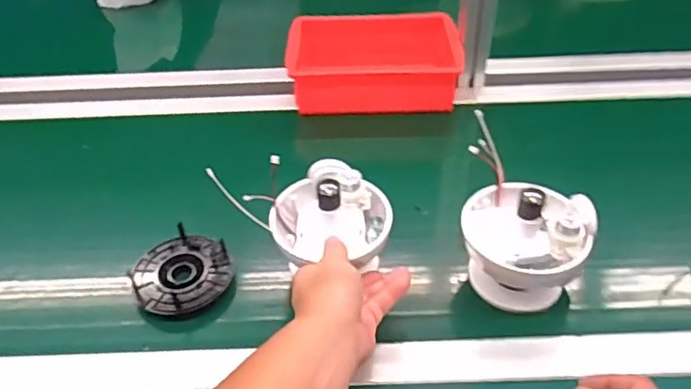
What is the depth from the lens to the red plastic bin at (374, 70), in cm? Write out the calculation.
Opposite edges: (285, 65), (464, 62)
True size across the view ≈ 26.4 cm
Apparent size = √((464 - 285)² + (65 - 62)²) = 179 px
Focal length ≈ 580 px
Distance = focal length × true size / apparent size = 580 × 26.4 / 179 = 85.5 cm
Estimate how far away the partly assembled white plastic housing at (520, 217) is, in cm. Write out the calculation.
Opposite edges: (482, 112), (482, 299)
True size across the view ≈ 18.5 cm
Apparent size = 299 - 112 = 187 px
Distance = focal length × true size / apparent size = 580 × 18.5 / 187 = 57.4 cm
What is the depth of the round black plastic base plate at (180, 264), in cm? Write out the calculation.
Opposite edges: (143, 311), (223, 239)
True size across the view ≈ 11.2 cm
Apparent size = √((223 - 143)² + (311 - 239)²) = 108 px
Distance = focal length × true size / apparent size = 580 × 11.2 / 108 = 60.1 cm
